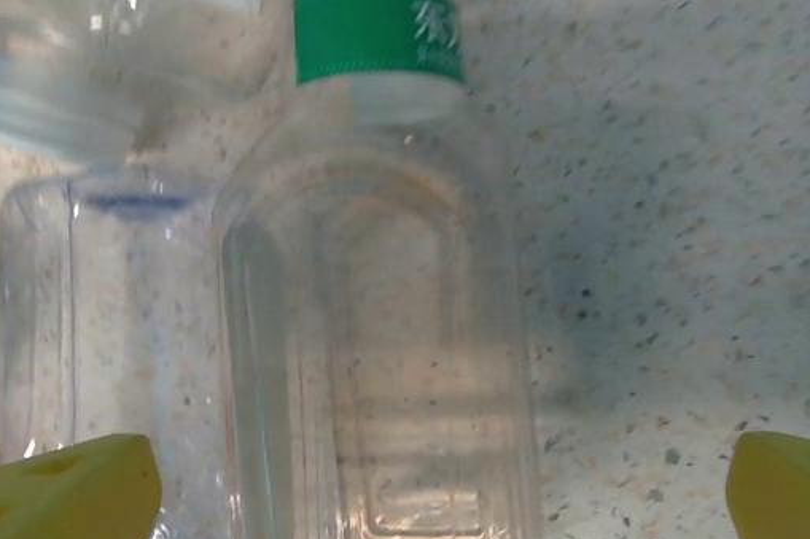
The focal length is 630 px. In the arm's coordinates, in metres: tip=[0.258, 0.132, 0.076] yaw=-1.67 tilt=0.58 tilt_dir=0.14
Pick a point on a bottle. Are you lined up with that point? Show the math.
Bottle: at (371, 294)
Going straight down, the gripper lands at: (480, 396)
Gap right in the image ≈ -0.028 m
Gap up in the image ≈ 0.026 m
Image right, in the arm's axes = (cos(yaw), sin(yaw)) = (cos(-1.67), sin(-1.67)) = (-0.099, -0.995)
Image up, in the arm's axes = (-sin(yaw), cos(yaw)) = (0.995, -0.099)
Move = gap right · image right + gap up · image up = -0.028 · (-0.099, -0.995) + 0.026 · (0.995, -0.099) = (0.029, 0.025) m
Goal = tip + move = (0.258, 0.132) + (0.029, 0.025) = (0.287, 0.157) m
Distance to move = √(0.029² + 0.025²) = 0.038 m
Lined up (within 0.02 m)? 0.038 ≥ 0.02, so no
